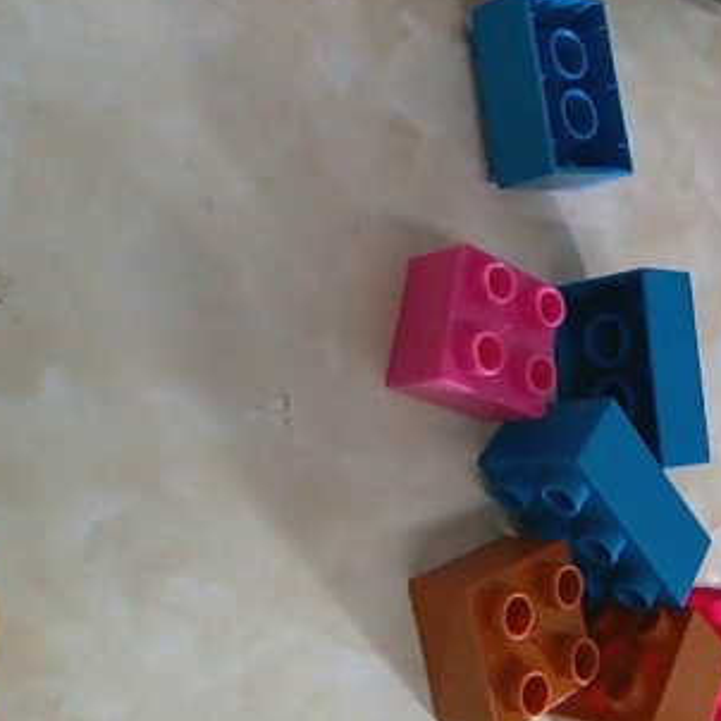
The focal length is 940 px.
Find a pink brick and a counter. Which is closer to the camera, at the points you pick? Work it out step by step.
Pink brick: pixel (481, 330), depth ≈ 19.9 cm
Counter: pixel (63, 259), depth ≈ 16.7 cm
Comparison: 16.7 < 19.9
Closer: counter
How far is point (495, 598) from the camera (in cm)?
19.0
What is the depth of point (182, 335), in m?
0.180
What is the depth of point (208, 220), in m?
0.188
